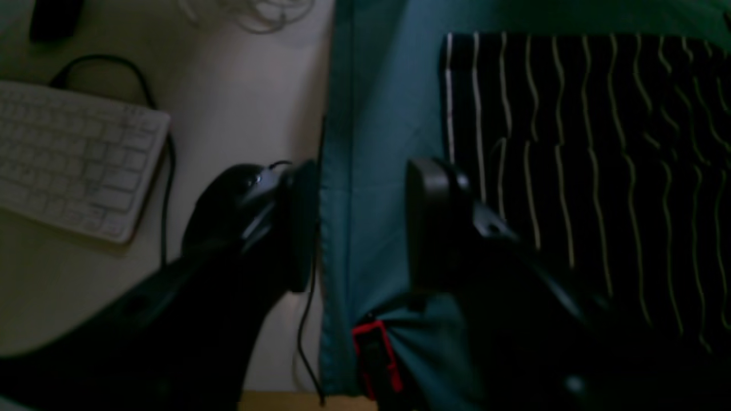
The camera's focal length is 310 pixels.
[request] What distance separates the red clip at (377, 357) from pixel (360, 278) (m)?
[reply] 0.062 m
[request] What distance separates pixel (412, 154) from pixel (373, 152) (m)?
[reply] 0.036 m
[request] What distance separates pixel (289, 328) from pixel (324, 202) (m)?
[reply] 0.109 m
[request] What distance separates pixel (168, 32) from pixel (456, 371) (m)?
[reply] 0.436 m
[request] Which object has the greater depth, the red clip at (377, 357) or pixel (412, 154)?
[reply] pixel (412, 154)
